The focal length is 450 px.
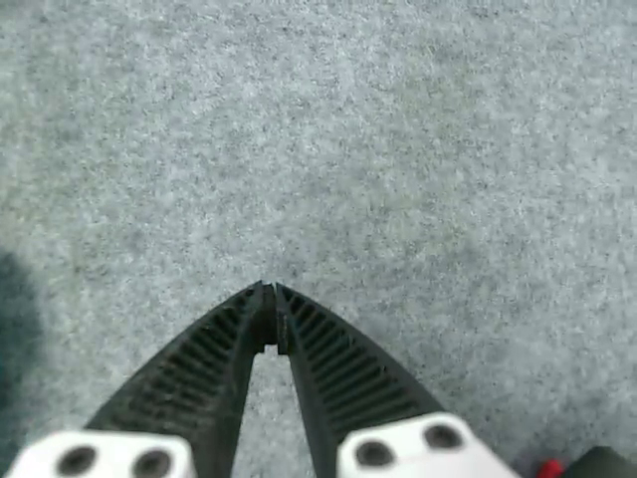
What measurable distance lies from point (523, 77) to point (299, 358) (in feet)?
0.566

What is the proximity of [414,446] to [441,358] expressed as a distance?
111mm

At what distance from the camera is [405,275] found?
0.182 m

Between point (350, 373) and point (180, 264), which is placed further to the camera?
point (180, 264)

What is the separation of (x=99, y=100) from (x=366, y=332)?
139 mm

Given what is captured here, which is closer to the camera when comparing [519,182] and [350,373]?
[350,373]

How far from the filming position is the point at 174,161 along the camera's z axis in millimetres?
178

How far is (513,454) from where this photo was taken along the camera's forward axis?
17.8 centimetres

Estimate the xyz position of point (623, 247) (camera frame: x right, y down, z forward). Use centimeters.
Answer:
(13.6, 0.6, 19.8)

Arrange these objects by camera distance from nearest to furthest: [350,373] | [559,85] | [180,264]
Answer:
[350,373] < [180,264] < [559,85]

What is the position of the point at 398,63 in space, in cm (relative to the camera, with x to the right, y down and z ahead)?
(3.8, -7.4, 19.8)

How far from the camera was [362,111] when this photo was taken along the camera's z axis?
19.2 cm

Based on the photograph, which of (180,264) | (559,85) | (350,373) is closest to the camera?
(350,373)

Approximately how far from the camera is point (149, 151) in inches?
7.00

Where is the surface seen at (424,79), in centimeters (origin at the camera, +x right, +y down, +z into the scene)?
(4.9, -6.7, 19.8)

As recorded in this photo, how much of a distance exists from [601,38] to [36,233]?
0.259 m

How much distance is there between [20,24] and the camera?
0.180 metres

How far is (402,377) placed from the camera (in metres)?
0.093

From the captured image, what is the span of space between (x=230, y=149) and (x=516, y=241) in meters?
0.125

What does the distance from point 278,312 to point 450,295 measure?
0.090 meters

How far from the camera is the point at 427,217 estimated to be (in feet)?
0.616

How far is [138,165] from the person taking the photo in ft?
0.578
